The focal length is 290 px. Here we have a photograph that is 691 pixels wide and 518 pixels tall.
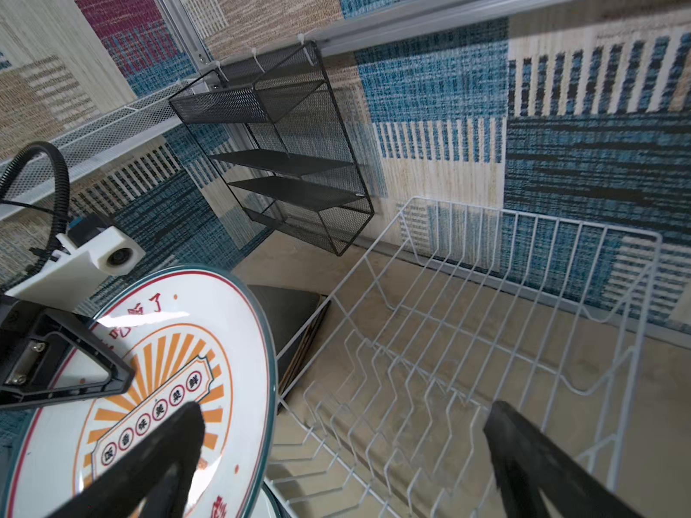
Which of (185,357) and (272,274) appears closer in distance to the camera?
(185,357)

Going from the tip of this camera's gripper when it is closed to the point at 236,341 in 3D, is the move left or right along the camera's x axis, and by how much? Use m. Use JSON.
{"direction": "left", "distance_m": 0.069}

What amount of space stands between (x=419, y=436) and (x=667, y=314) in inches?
14.13

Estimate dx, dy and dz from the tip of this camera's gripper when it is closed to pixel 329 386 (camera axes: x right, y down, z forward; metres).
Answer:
(-0.024, 0.139, 0.367)

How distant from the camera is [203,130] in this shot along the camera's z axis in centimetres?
71.9

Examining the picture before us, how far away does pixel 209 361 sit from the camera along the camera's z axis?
0.653 feet

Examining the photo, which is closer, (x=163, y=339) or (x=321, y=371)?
(x=163, y=339)

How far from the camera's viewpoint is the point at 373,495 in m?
0.34

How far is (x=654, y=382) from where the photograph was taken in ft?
1.11

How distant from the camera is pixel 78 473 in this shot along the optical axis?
0.20 m

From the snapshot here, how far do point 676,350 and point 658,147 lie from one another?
0.764ft

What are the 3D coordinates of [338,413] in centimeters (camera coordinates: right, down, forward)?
(-1.0, 21.1, 42.8)

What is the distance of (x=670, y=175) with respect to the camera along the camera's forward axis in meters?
0.30

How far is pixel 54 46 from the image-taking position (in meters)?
0.51

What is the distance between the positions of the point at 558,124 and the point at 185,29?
0.73 m

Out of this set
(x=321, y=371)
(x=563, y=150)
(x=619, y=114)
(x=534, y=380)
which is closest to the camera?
(x=619, y=114)

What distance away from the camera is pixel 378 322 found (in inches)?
20.28

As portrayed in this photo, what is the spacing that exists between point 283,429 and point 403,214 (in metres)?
0.41

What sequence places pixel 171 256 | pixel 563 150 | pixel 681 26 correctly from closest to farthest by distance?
pixel 681 26
pixel 563 150
pixel 171 256

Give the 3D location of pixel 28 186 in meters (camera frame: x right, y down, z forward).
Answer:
(-0.546, -0.117, 0.501)

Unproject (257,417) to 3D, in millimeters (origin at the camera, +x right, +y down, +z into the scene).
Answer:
(-47, 80, 158)

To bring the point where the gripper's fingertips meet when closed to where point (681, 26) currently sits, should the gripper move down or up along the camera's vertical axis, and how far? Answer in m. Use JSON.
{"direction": "up", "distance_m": 0.229}

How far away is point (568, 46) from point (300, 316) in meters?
0.49

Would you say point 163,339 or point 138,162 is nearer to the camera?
point 163,339

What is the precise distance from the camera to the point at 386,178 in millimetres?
559

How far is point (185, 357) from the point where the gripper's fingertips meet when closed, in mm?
162

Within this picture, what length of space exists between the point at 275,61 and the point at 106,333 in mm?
441
